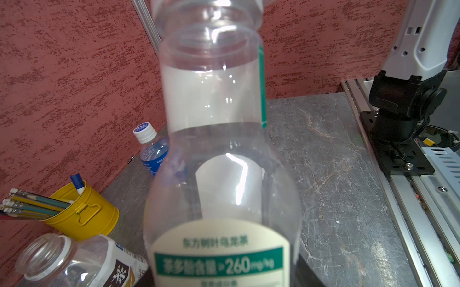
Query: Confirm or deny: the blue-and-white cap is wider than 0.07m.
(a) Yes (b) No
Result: (b)
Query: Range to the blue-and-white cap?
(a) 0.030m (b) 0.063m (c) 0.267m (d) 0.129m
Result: (c)
